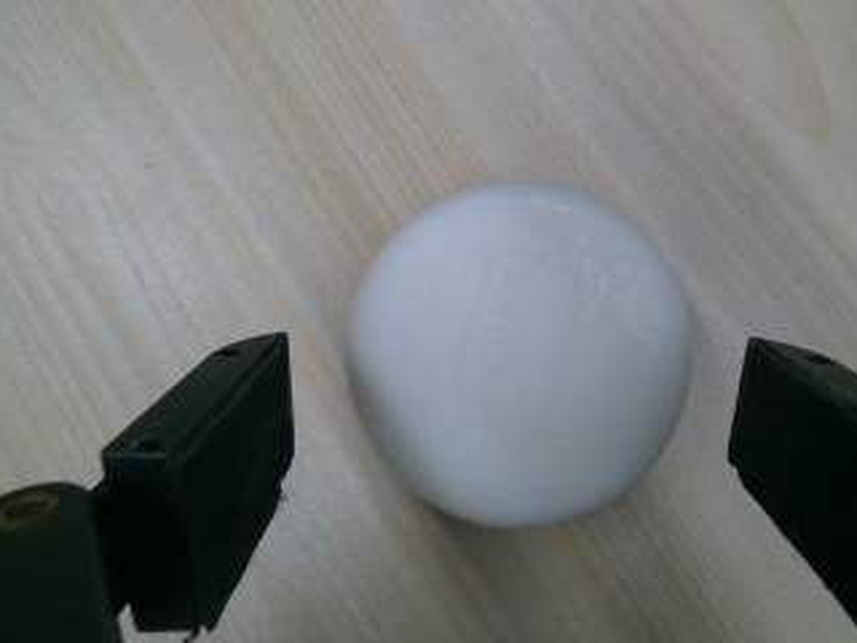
would the round white soap-like ball near (x=520, y=352) be more than 1.2 inches across yes
Tell me the distance from the viewpoint to the round white soap-like ball near (x=520, y=352). Report lengths in inches. approx. 4.1 inches
